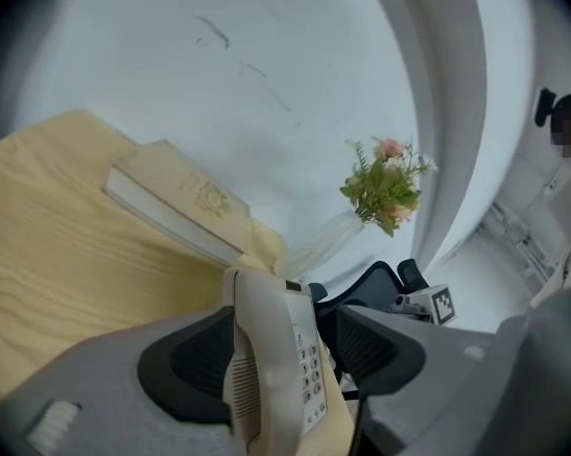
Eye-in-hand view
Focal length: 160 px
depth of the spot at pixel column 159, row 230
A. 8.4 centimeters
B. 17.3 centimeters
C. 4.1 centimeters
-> B. 17.3 centimeters
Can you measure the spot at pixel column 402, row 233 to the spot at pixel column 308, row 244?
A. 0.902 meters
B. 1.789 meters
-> A. 0.902 meters
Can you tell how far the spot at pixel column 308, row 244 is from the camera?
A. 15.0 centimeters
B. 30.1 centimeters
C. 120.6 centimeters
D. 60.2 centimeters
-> B. 30.1 centimeters
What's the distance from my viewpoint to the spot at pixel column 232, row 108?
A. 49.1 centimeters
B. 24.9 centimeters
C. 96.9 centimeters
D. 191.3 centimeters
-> B. 24.9 centimeters
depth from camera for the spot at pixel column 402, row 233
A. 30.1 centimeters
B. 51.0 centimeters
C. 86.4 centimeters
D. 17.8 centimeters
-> C. 86.4 centimeters
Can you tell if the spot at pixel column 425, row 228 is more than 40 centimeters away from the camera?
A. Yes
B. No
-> A. Yes
